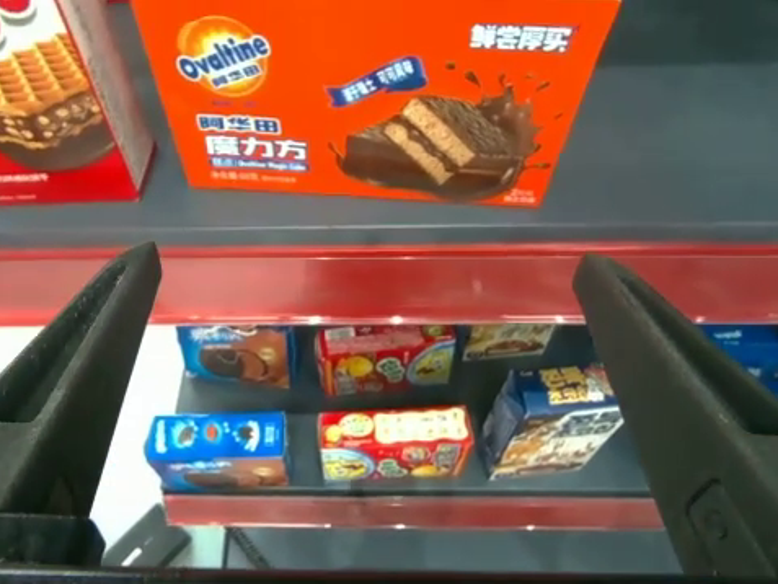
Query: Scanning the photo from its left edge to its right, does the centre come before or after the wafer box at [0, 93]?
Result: after
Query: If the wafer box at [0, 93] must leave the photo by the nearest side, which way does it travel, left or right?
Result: left
